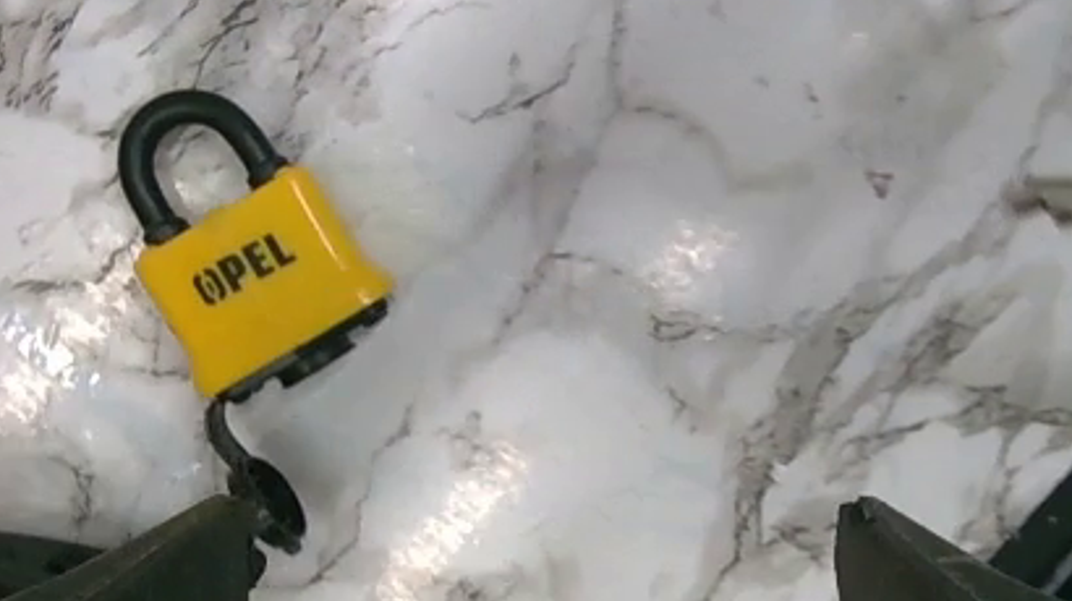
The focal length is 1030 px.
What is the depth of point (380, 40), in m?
0.241
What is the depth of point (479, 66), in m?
0.247
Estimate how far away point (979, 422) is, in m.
0.297
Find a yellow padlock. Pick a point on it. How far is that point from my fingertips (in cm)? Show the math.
Where the fingertips would meet: at (543, 517), depth ~ 14.9 cm
Yellow padlock: at (262, 286), depth ~ 21.9 cm
Ahead = object depth - fingertip depth = 21.9 - 14.9 = 7.0 cm
Right of the fingertips ~ -6.3 cm
Down from the fingertips ~ -4.1 cm
Straight-line distance = sqrt(ahead**2 + right**2 + down**2) = sqrt(7.0**2 + (-6.3)**2 + (-4.1)**2) = 10.3 cm
